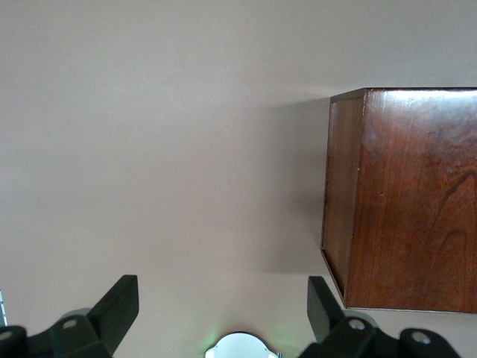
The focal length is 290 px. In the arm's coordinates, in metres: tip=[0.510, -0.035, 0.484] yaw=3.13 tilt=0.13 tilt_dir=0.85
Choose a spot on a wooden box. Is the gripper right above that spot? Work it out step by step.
Wooden box: at (405, 198)
Where the gripper would land: (254, 170)
Error right in the image ≈ 0.230 m
Error up in the image ≈ -0.012 m
Image right, in the arm's axes = (cos(yaw), sin(yaw)) = (cos(3.13), sin(3.13)) = (-1.000, 0.012)
Image up, in the arm's axes = (-sin(yaw), cos(yaw)) = (-0.012, -1.000)
Move = error right · image right + error up · image up = 0.230 · (-1.000, 0.012) + (-0.012) · (-0.012, -1.000) = (-0.230, 0.015) m
New position = tip + move = (0.510, -0.035) + (-0.230, 0.015) = (0.280, -0.020) m
Length of the move = √((-0.230)² + 0.015²) = 0.230 m
Lined up (within 0.02 m)? 0.230 ≥ 0.02, so no
